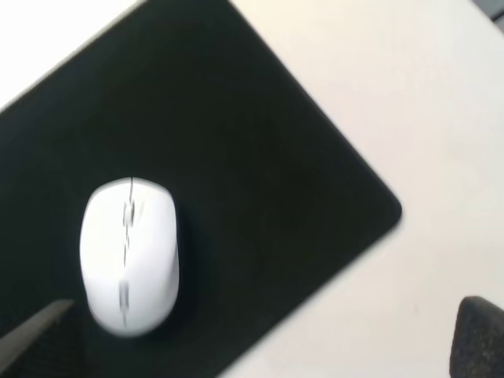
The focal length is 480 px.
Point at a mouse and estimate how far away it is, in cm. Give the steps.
Pixel: (130, 256)
Edge pixels: (79, 260), (178, 255)
Apparent size = √((178 - 79)² + (260 - 255)²) = 99 px
Physical size ≈ 6.2 cm
Distance = focal length × physical size / apparent size = 480 × 6.2 / 99 = 30.1 cm
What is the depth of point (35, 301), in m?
0.346
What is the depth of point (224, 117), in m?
0.365
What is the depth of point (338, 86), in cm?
38.2
